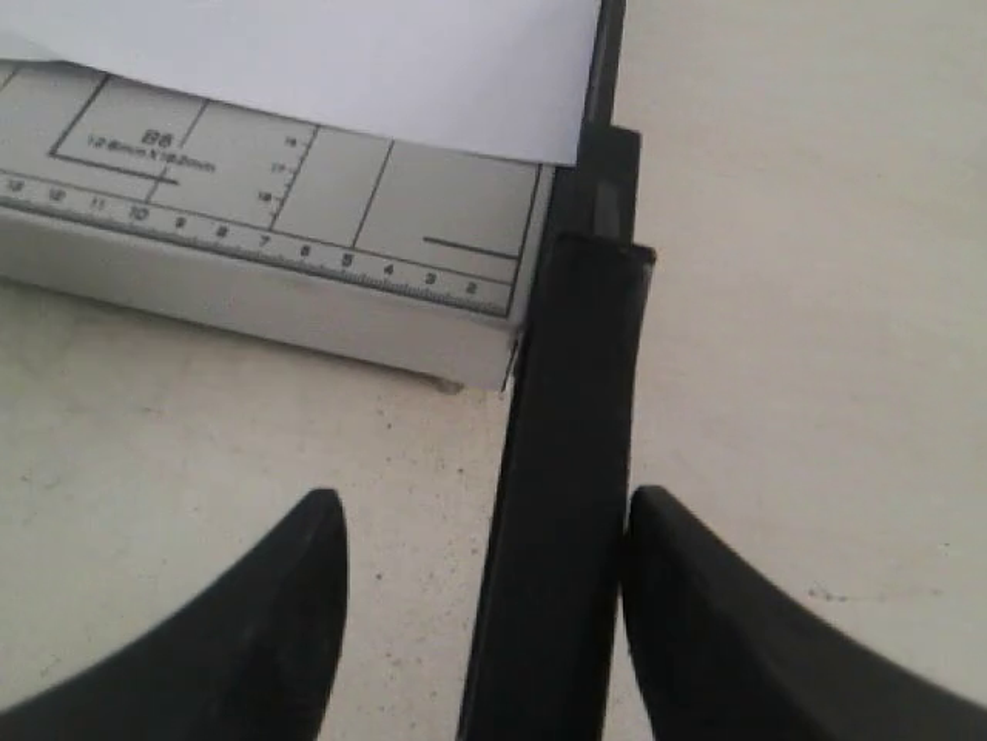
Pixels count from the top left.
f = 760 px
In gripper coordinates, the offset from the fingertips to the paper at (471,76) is 0 inches left, 3 inches up and 5 inches forward.
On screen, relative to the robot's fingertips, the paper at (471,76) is higher.
